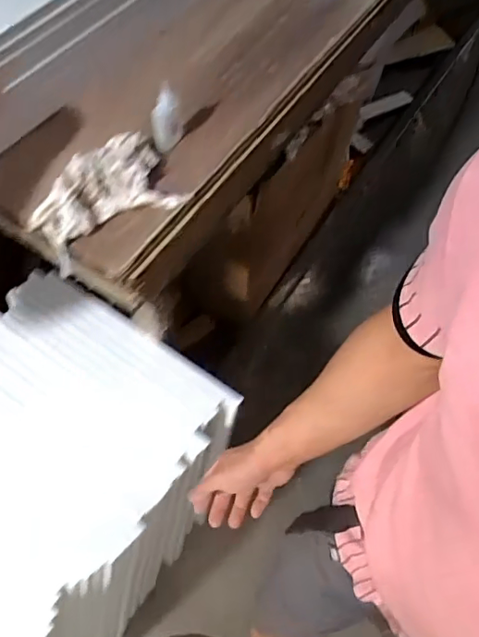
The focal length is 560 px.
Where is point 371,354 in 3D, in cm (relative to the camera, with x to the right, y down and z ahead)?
(13.0, 3.5, 55.6)

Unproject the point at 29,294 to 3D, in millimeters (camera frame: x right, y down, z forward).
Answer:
(-365, -41, 961)

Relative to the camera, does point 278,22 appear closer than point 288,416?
No

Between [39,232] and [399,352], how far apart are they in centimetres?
46.1

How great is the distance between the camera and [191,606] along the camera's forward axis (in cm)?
135.6

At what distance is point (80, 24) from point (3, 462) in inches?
28.27

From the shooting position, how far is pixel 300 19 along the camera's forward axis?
1.080 meters

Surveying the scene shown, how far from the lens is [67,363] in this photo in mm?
911

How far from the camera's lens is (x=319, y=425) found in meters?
0.600

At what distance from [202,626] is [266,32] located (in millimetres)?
1335

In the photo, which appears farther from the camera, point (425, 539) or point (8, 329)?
point (8, 329)

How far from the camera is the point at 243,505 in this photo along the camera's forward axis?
713 mm

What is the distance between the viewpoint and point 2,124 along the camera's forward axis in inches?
30.25

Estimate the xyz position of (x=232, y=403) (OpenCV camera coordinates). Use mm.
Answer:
(-11, 137, 890)

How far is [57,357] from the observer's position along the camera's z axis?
909 millimetres

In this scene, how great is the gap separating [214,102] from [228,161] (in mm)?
163

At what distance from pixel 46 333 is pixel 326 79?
0.676 m

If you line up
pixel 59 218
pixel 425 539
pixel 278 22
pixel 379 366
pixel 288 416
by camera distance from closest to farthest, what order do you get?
pixel 425 539, pixel 379 366, pixel 288 416, pixel 59 218, pixel 278 22

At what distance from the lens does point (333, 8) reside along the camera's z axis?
1.115m

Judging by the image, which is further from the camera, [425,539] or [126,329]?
[126,329]

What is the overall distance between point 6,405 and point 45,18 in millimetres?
593

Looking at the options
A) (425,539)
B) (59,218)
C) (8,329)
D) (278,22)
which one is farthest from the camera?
(278,22)

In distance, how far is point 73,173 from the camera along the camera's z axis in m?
0.744
